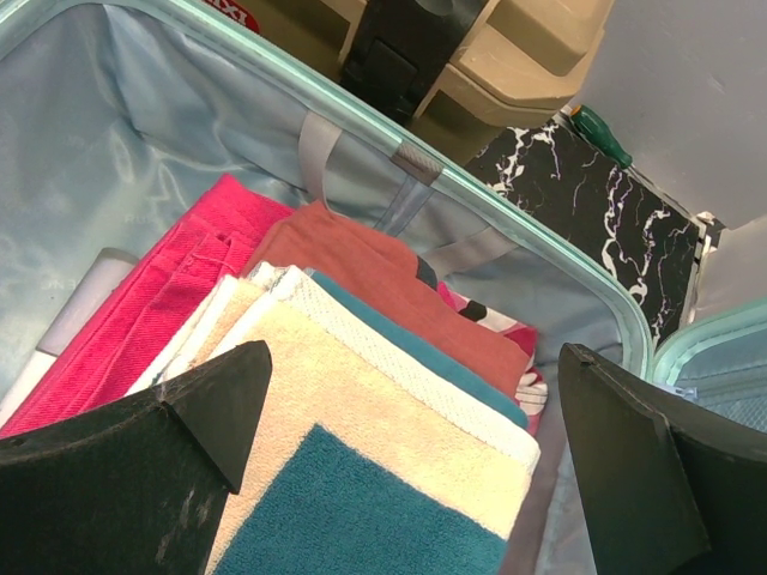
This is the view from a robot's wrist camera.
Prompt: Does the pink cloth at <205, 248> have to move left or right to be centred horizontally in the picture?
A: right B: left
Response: A

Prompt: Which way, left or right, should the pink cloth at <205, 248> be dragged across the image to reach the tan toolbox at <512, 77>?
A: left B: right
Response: B

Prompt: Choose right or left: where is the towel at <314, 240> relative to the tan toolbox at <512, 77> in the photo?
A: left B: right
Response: A

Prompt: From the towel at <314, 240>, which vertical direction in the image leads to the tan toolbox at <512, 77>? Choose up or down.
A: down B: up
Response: B

